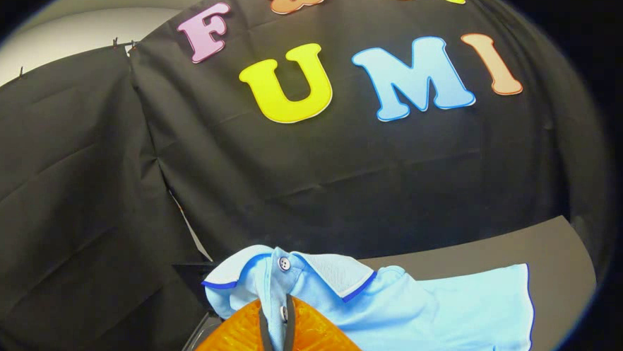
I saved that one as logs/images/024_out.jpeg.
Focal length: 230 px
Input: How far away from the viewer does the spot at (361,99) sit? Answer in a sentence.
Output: The spot at (361,99) lies at roughly 74.5 cm from the camera.
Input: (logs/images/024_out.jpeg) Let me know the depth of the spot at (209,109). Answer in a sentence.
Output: Measured from the camera, the spot at (209,109) is 81.8 cm away.
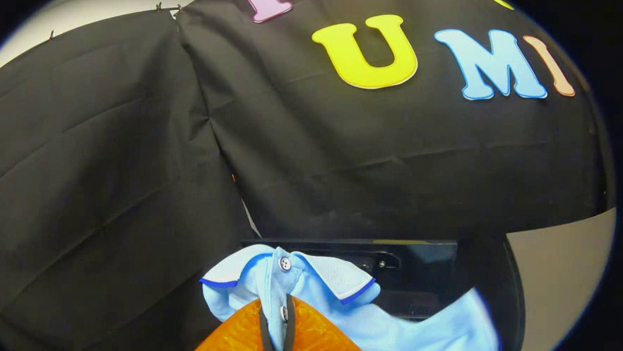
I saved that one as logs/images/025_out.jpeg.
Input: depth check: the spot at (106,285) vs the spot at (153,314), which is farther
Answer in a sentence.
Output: Seen from the camera, of the spot at (106,285) and the spot at (153,314) the further one is the spot at (153,314).
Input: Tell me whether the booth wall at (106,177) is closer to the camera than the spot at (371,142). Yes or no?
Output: yes
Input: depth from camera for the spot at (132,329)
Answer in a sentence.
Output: The distance from the camera to the spot at (132,329) is 40.8 cm.
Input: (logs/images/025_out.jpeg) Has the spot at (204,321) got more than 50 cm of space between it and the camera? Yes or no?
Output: yes
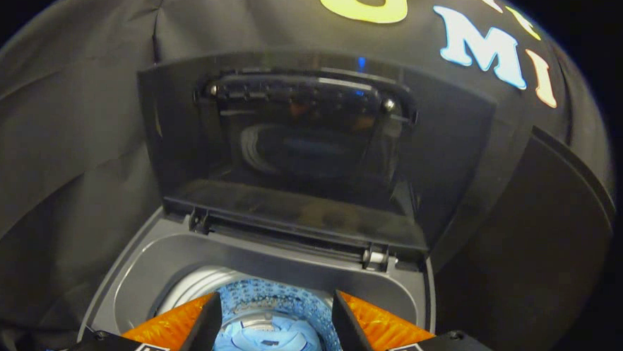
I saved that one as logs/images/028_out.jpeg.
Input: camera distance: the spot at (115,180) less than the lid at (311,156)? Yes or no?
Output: no
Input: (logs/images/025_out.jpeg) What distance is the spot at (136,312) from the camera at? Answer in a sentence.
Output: The spot at (136,312) sits 45.3 cm from the camera.
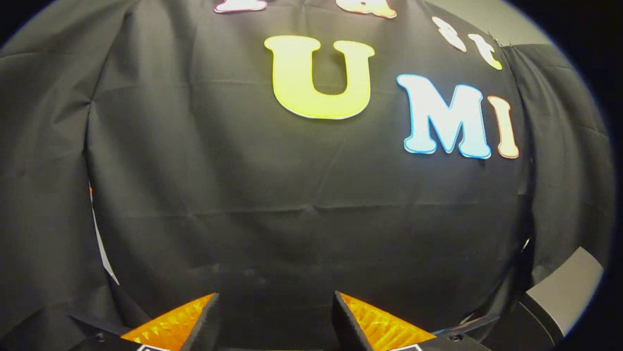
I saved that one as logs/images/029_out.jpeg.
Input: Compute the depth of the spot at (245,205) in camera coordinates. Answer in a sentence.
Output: From the viewpoint of this photo, the spot at (245,205) is 56.5 cm away.
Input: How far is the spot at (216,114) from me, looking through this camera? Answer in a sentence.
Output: As far as I can tell, the spot at (216,114) is 53.2 cm from the camera.
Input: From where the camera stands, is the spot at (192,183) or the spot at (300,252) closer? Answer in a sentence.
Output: In the comparison between the spot at (192,183) and the spot at (300,252), the closer to the camera is the spot at (192,183).
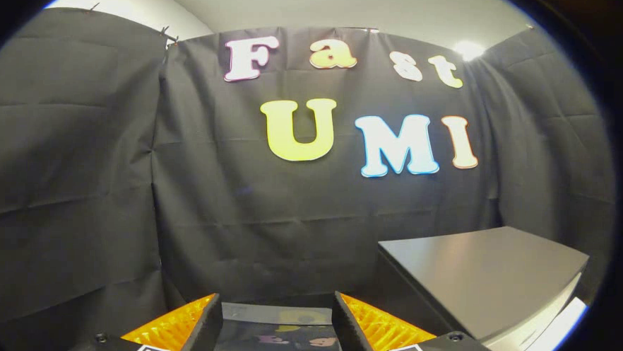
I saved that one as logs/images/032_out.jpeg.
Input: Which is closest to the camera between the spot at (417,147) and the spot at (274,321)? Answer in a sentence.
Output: Of the spot at (417,147) and the spot at (274,321), the lower depth value goes to the spot at (274,321).
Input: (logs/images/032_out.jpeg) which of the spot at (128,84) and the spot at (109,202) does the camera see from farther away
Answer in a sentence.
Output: Looking at the spot at (128,84) and the spot at (109,202), the one further back is the spot at (128,84).
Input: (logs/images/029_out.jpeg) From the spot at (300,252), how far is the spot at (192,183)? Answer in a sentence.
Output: A string stretched from the spot at (300,252) to the spot at (192,183) would measure 35.9 cm.
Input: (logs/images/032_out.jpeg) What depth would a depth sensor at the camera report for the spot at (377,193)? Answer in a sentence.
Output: Measured from the camera, the spot at (377,193) is 95.6 cm away.
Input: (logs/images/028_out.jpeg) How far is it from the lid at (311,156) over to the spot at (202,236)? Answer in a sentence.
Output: Measured in 3D, the distance from the lid at (311,156) to the spot at (202,236) is 18.1 cm.
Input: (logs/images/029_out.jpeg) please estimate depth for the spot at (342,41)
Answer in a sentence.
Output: From where the picture was taken, the spot at (342,41) is about 60.8 cm away.
